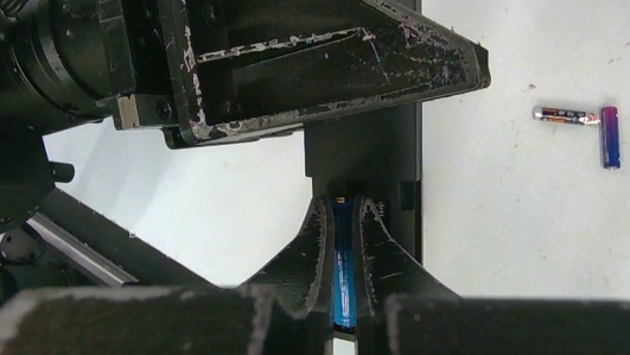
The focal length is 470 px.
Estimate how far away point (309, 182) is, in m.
0.388
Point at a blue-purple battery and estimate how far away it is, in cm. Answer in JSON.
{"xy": [609, 113], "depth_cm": 31.7}
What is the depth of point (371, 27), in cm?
12.5
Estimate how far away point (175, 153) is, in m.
0.439
